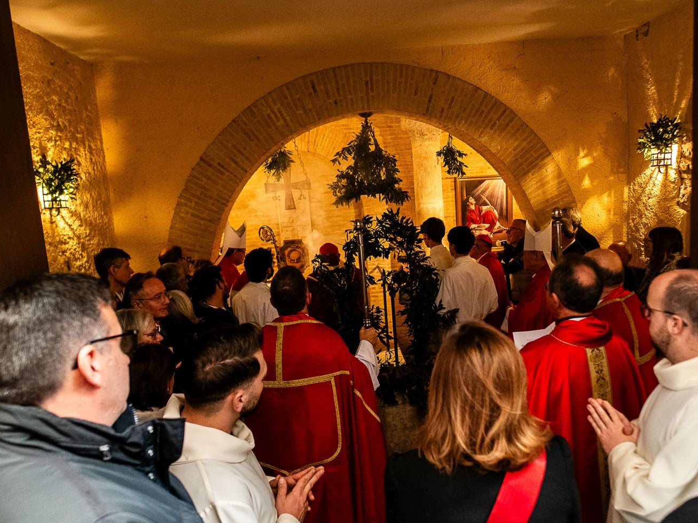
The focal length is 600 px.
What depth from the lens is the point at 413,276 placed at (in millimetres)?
4495

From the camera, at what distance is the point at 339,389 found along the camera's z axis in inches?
138

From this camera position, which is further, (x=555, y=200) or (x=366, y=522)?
(x=555, y=200)

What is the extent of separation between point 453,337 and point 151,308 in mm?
3037

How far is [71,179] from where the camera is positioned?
6114 millimetres

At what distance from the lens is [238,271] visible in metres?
7.53

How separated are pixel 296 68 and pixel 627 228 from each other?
4.64m

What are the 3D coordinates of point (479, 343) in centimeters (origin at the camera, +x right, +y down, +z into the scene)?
(40, 25, 180)

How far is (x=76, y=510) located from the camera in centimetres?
123

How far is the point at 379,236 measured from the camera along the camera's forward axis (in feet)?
14.8

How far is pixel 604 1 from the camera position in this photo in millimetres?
5790

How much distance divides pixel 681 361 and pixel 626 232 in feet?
19.2

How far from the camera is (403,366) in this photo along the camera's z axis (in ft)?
15.4

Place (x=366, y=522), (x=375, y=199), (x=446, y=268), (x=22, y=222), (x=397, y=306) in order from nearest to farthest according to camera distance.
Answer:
(x=22, y=222) < (x=366, y=522) < (x=446, y=268) < (x=397, y=306) < (x=375, y=199)

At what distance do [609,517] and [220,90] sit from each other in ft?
21.8

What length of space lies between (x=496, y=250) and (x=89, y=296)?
991cm

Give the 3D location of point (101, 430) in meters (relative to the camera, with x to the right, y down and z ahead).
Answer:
(-0.55, 0.38, 1.37)

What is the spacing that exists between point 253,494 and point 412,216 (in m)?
10.8

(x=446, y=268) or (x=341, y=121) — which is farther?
(x=341, y=121)

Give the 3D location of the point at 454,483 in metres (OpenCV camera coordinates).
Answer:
(0.31, 0.64, 1.71)

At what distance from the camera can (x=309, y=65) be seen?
294 inches

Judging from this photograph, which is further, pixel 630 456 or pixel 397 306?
pixel 397 306

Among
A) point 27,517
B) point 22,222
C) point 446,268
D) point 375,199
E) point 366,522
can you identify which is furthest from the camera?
point 375,199
